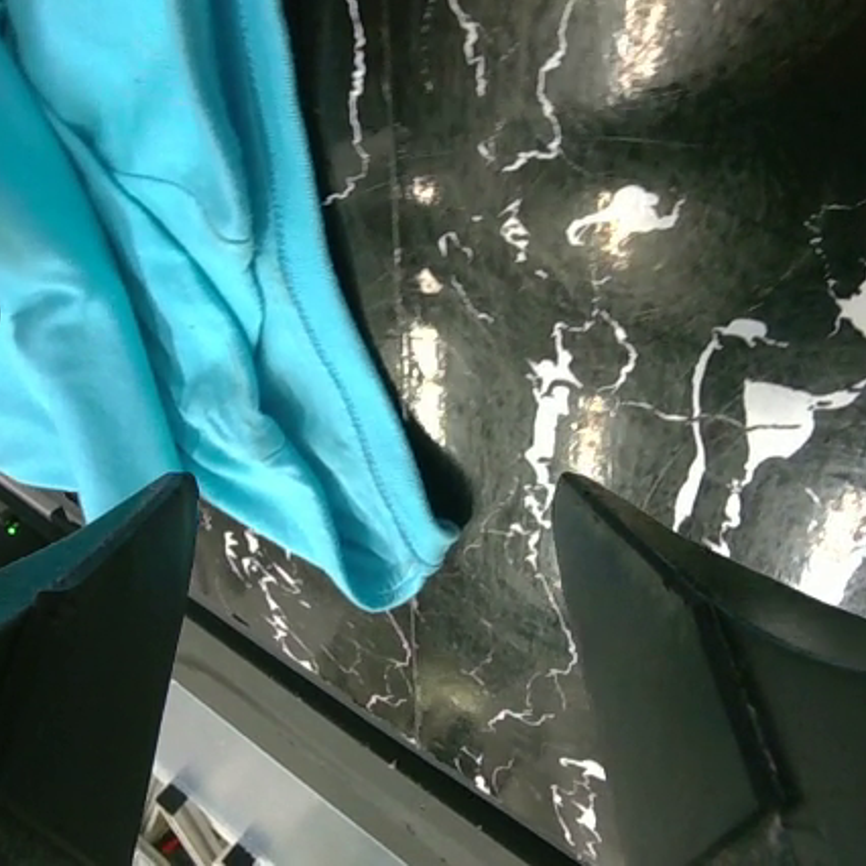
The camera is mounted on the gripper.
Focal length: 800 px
Horizontally speaking, is the blue cloth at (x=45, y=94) right of the tool tip? Answer yes or no.
Answer:
No
Along the viewing direction, how far away is the blue cloth? (in centimetres) Tell me briefly.
Answer:
Roughly 21.9 cm from the viewpoint.
